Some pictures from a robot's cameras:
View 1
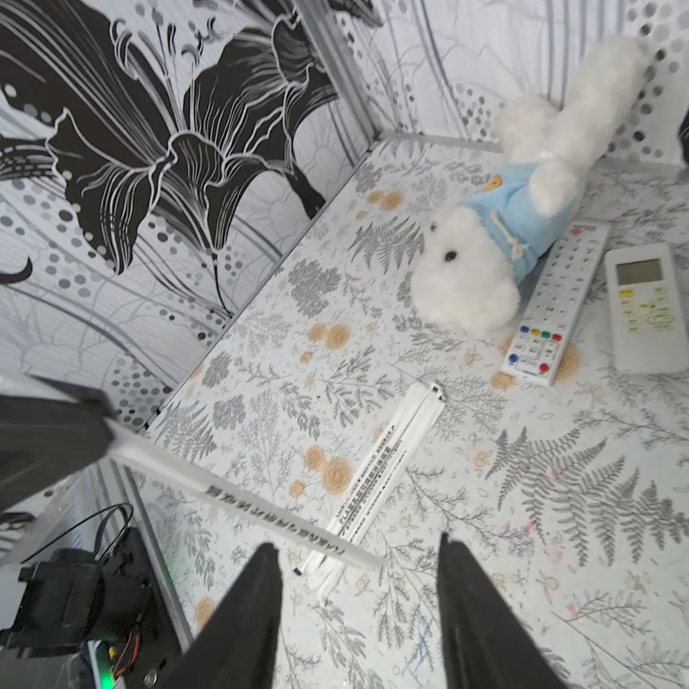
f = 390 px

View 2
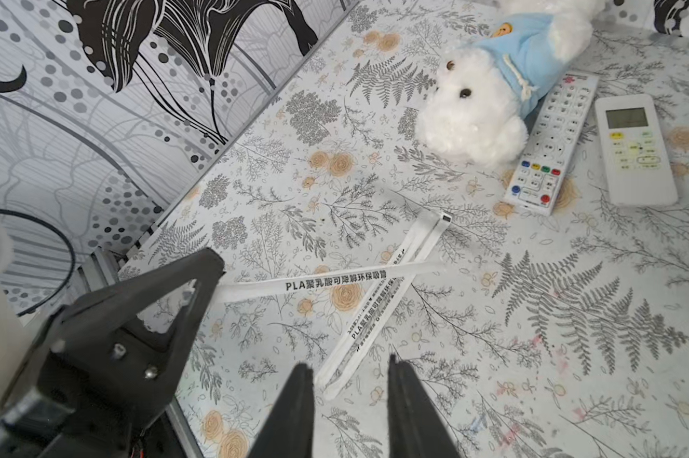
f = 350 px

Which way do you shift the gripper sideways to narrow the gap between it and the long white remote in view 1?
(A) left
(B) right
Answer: (B)
